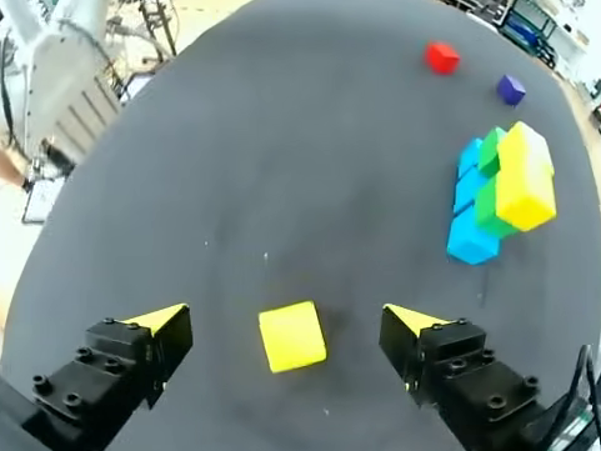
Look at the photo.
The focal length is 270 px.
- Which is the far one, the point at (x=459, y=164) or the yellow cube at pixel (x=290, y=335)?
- I'd go with the point at (x=459, y=164).
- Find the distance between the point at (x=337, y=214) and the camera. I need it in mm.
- Estimated at 185 mm.
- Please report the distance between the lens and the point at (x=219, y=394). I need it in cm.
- Roughly 13.9 cm from the viewpoint.
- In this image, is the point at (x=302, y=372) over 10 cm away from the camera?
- yes
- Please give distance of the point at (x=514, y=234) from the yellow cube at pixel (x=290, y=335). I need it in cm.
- Around 21.9 cm.
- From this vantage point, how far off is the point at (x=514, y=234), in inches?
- Estimated at 7.4 in.
